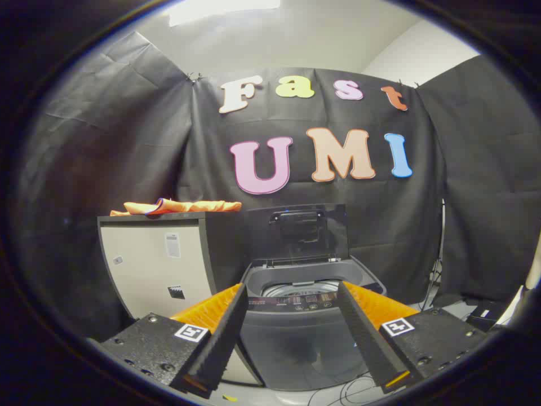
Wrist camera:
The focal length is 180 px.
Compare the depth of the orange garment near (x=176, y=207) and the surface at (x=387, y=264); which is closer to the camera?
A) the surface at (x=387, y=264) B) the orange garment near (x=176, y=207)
B

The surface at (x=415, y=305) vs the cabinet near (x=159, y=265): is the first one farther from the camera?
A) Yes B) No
A

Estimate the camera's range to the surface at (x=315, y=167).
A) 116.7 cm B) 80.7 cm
B

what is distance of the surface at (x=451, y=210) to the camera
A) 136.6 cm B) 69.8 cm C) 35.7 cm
B

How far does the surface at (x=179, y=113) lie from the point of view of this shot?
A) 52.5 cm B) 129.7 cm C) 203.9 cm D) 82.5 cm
D

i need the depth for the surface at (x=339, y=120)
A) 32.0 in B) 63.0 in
A

